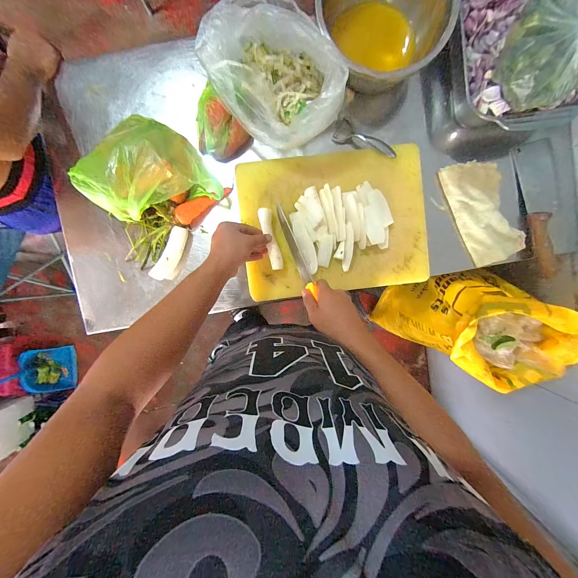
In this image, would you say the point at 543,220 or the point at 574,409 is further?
the point at 574,409

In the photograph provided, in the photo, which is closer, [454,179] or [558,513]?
[454,179]

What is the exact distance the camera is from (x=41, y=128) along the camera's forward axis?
1.734 feet

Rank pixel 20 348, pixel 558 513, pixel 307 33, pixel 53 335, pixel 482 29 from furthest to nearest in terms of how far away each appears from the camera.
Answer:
pixel 53 335
pixel 20 348
pixel 558 513
pixel 482 29
pixel 307 33

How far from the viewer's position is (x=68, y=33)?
116.2 centimetres

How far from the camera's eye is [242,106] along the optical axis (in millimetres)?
474

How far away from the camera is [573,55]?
40.9cm

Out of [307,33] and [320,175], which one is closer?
[307,33]

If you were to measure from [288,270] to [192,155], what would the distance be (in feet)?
1.02

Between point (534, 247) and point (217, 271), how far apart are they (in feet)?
2.31

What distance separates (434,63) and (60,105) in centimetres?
82.1

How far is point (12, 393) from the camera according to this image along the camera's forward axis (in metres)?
1.28

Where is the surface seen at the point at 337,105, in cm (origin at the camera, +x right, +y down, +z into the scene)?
(8.2, -30.9, 42.7)

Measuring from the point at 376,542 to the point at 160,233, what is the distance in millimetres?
587

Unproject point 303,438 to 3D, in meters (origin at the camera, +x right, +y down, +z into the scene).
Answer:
(0.012, 0.119, 0.202)

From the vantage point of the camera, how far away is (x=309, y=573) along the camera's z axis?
0.12 m

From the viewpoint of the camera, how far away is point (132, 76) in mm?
554

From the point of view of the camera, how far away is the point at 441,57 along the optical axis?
543mm

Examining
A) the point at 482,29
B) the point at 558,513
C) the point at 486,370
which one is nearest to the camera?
the point at 482,29

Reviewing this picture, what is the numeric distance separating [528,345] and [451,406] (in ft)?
2.19

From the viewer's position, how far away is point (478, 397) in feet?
3.38

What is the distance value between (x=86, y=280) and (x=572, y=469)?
1448 millimetres

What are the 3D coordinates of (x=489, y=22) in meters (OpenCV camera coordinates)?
(0.369, -0.493, 0.467)
